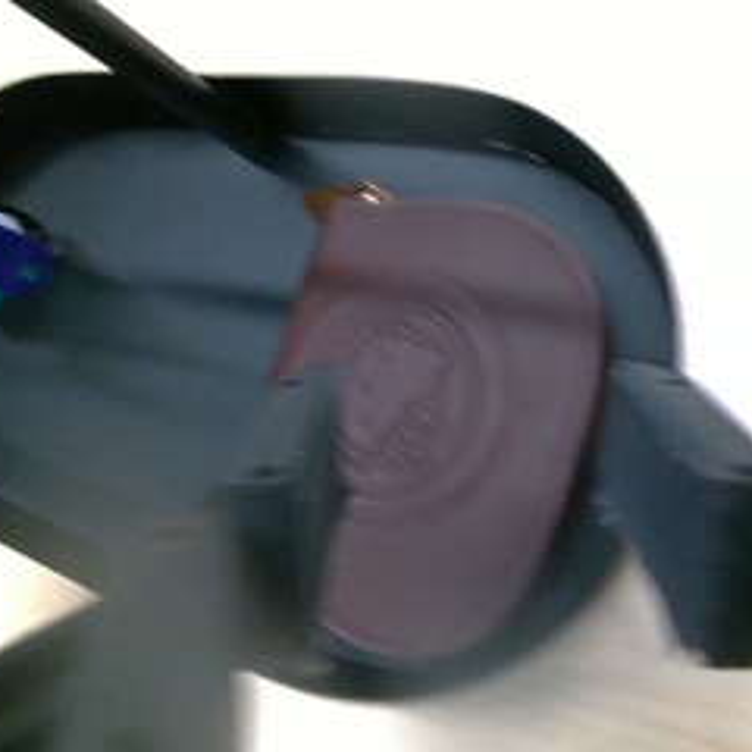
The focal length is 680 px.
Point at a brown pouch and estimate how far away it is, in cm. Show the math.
Position in the image: (446, 305)
Edges: (361, 651), (488, 205)
Span in the image = √((488 - 361)² + (651 - 205)²) = 464 px
Physical span ≈ 10.8 cm
Depth = focal length · physical span / span in the image = 680 · 10.8 / 464 = 15.8 cm
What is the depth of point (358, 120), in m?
0.204
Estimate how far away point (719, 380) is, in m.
0.161
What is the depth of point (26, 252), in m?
0.231
